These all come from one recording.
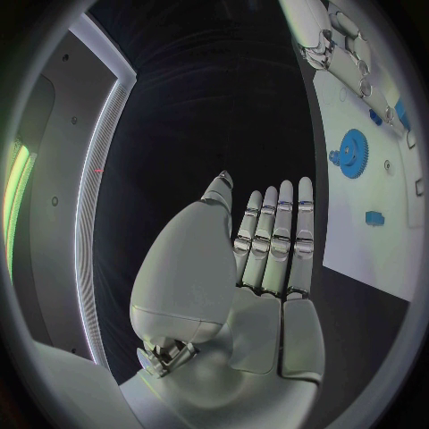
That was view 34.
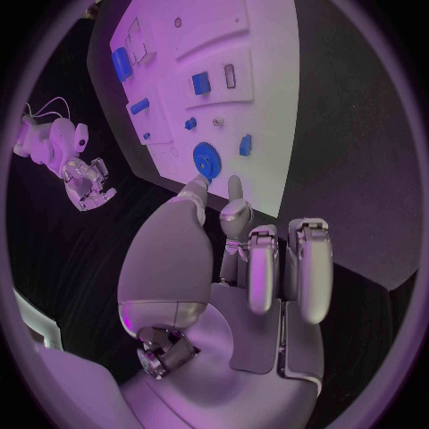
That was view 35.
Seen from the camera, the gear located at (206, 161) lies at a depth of two hundred ten millimetres.
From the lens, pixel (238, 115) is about one hundred forty-six millimetres away.
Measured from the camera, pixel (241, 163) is one hundred ninety-six millimetres away.
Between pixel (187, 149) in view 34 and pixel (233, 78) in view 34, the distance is five hundred forty-one millimetres.
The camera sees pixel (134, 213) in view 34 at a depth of seven hundred twenty-nine millimetres.
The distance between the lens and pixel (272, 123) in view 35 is one hundred twenty-eight millimetres.
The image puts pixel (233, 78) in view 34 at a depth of six hundred forty-five millimetres.
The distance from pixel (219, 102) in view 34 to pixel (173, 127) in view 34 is three hundred thirty-two millimetres.
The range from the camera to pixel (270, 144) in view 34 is five hundred sixty millimetres.
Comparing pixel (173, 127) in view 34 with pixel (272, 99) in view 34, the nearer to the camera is pixel (272, 99) in view 34.
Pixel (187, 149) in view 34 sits six hundred seventy millimetres from the camera.
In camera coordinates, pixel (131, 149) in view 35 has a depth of four hundred seventeen millimetres.
